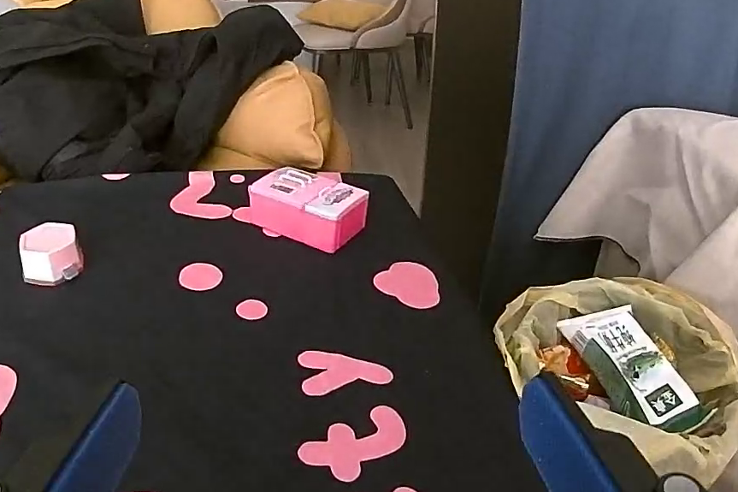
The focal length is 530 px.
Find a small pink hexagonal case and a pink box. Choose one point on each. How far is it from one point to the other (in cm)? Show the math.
Small pink hexagonal case: at (51, 255), depth ≈ 43.9 cm
Pink box: at (308, 206), depth ≈ 51.9 cm
Offset across the image ≈ 24.0 cm
Depth offset = 51.9 - 43.9 = 8.0 cm
Distance = √(offset across the image² + depth offset²) = √(24.0² + 8.0²) = 25.3 cm
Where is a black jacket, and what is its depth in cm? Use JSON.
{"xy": [94, 95], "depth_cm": 71.6}
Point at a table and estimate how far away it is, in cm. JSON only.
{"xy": [197, 369], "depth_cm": 38.0}
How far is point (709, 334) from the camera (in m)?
0.40
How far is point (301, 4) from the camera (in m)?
2.56
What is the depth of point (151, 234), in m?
0.54
